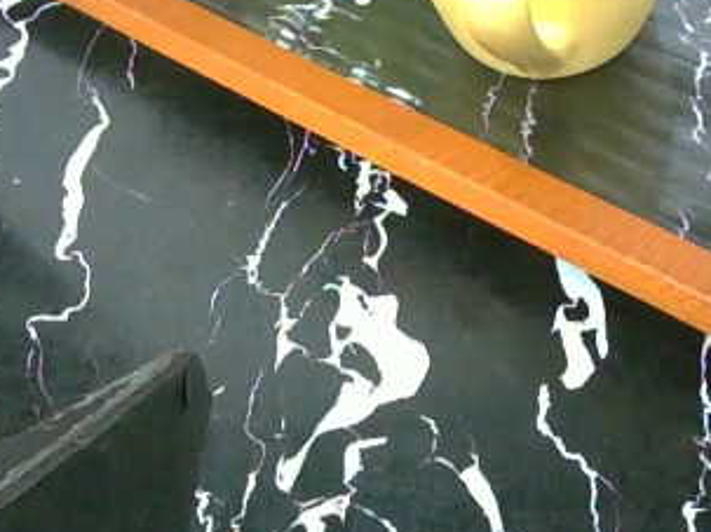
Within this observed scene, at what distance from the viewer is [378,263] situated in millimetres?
252

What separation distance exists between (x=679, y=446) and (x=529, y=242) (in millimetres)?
67

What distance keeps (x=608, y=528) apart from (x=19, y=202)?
19.5 cm

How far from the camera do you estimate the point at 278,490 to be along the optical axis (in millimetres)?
225

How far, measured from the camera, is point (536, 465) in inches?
8.42

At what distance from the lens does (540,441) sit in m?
0.217

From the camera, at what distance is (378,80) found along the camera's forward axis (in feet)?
0.924

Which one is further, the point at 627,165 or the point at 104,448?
the point at 627,165

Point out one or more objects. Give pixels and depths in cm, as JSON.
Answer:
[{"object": "orange slatted rack", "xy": [407, 127], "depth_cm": 24.4}]

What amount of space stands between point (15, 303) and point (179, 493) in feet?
0.481

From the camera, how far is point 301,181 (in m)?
0.271

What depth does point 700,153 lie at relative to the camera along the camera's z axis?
0.802ft

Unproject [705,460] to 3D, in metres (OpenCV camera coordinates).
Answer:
(0.081, 0.045, 0.206)

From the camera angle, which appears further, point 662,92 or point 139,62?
point 139,62

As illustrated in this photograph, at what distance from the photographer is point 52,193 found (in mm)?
287

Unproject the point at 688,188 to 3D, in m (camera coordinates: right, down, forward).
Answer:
(0.090, -0.021, 0.240)

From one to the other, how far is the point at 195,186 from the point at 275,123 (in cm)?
3.1

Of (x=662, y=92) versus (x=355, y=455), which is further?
(x=662, y=92)
